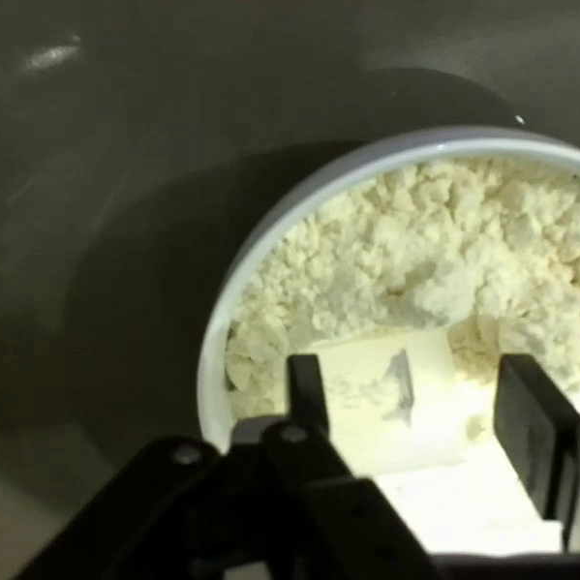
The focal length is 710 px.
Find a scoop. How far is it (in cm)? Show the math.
Position in the image: (386, 372)
Opposite edges: (376, 335), (405, 470)
Apparent span = sqrt((405 - 376)**2 + (470 - 335)**2) = 138 px
Real span ~ 4.3 cm
Depth = focal length * real span / apparent span = 710 * 4.3 / 138 = 22.1 cm
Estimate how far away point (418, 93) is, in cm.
24.6
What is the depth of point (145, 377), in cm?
29.5
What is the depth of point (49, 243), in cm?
26.7
